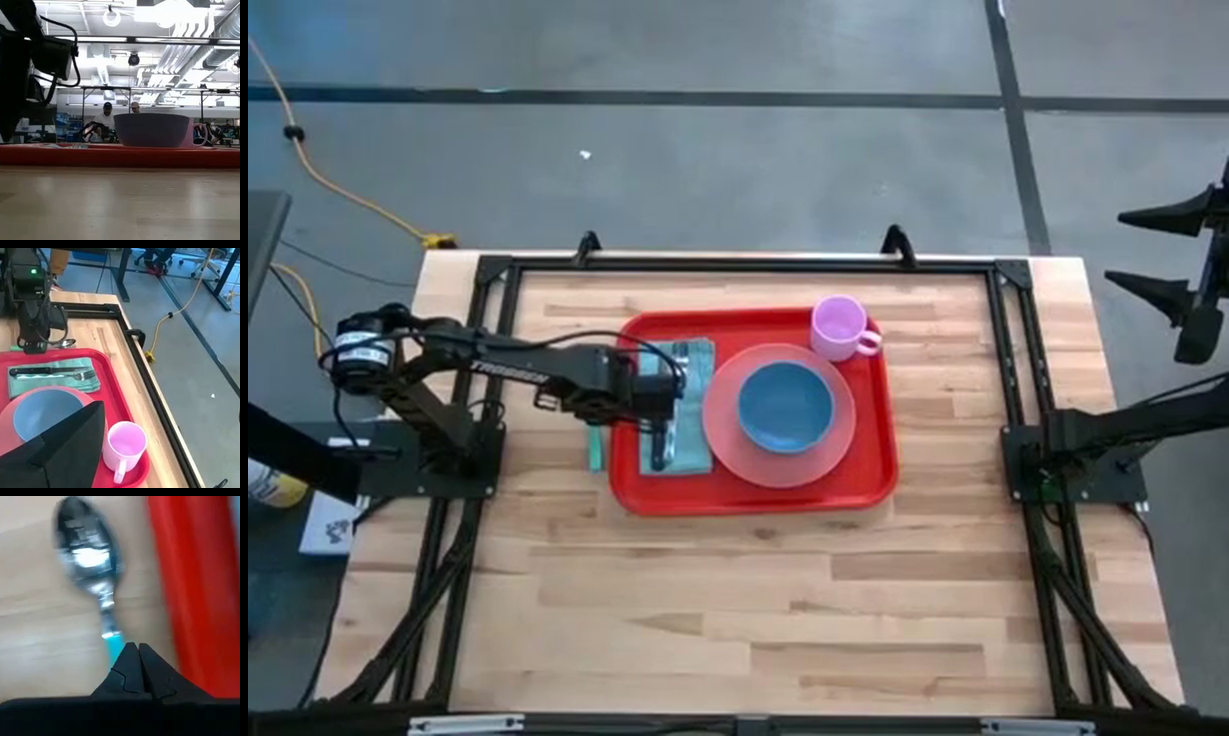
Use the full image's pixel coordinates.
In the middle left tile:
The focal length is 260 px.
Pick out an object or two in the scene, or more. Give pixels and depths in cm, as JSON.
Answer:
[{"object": "dark-handled utensil", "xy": [45, 370], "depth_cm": 75.9}]

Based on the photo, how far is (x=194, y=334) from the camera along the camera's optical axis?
8.873 feet

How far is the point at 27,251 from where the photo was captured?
0.578 m

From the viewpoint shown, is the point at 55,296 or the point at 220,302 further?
the point at 220,302

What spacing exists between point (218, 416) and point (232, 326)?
1.497m

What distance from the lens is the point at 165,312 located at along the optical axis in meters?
2.914

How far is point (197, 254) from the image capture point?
406.7 centimetres

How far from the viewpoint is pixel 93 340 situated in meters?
0.915

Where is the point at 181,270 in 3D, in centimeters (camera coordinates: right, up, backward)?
(94.4, 148.6, -392.6)

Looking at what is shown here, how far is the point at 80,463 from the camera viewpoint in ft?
0.257

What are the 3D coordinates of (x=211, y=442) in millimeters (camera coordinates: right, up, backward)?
(629, -506, -1757)

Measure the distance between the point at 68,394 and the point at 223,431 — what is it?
1.528m

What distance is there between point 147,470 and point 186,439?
1229 mm

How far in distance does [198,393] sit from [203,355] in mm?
536

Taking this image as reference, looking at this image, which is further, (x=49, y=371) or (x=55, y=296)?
(x=55, y=296)

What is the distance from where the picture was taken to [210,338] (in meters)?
2.716

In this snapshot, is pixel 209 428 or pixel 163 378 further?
pixel 163 378

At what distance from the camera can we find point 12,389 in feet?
2.269
